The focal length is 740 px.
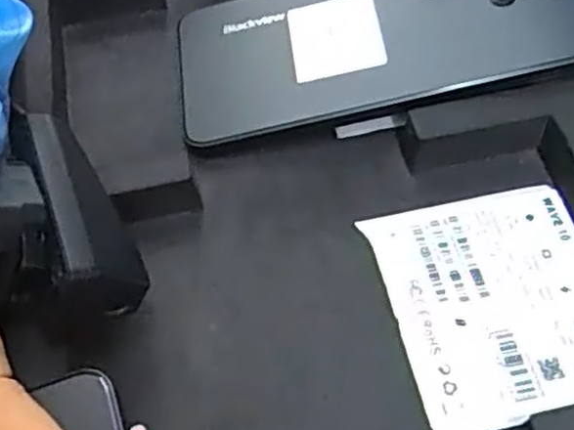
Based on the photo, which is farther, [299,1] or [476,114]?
[299,1]

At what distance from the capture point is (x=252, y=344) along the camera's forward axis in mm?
257

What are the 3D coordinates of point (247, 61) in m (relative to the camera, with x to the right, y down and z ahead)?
(-0.016, -0.065, 0.310)

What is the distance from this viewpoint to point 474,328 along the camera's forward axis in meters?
0.255

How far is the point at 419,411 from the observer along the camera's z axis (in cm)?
24.2

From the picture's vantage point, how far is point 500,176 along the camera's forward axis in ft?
0.944

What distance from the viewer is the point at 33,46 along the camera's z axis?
0.305m

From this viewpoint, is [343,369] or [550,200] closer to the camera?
[343,369]

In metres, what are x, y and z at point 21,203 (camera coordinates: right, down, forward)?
(-0.078, -0.003, 0.212)

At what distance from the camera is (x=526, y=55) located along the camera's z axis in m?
0.281

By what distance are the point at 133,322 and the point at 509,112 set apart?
157mm

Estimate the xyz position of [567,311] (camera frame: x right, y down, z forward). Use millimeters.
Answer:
(95, 33, 259)

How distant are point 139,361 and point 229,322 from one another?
0.110 ft

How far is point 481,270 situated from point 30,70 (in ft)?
0.633

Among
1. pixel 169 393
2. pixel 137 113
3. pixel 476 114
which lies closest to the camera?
pixel 169 393

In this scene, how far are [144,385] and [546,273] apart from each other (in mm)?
144

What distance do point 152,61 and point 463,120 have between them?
0.141m

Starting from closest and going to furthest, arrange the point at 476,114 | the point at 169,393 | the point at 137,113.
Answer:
the point at 169,393 < the point at 476,114 < the point at 137,113

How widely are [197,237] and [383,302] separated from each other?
0.073m

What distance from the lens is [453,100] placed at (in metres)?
0.281

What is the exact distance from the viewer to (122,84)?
32.4 centimetres

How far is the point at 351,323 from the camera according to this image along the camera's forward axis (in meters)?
0.260

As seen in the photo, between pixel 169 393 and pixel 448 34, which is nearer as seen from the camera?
pixel 169 393
